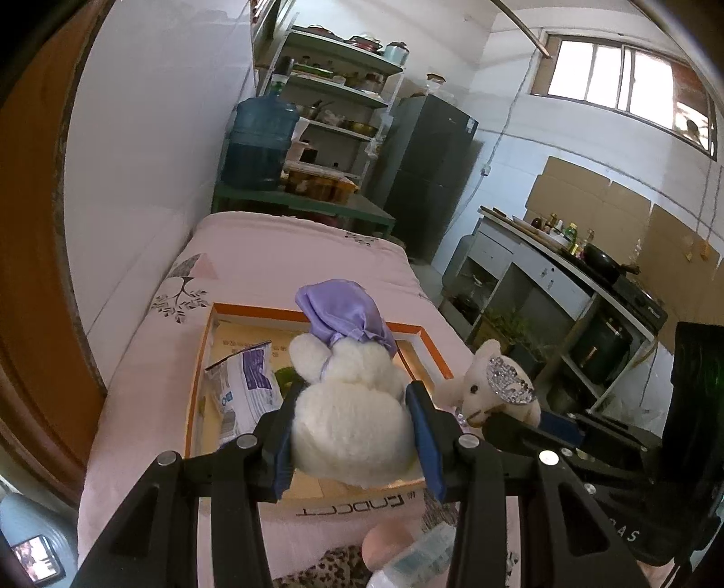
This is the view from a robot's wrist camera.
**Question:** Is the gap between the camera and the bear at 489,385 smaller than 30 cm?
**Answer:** yes

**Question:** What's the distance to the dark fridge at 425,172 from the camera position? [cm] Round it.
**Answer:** 205 cm

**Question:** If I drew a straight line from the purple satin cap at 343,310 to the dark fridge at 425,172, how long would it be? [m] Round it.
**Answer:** 2.33 m

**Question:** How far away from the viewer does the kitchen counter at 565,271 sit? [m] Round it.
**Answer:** 1.01 m

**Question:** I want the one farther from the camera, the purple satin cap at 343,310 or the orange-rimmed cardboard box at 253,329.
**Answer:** the orange-rimmed cardboard box

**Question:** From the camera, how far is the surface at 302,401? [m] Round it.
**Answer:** 0.09 m

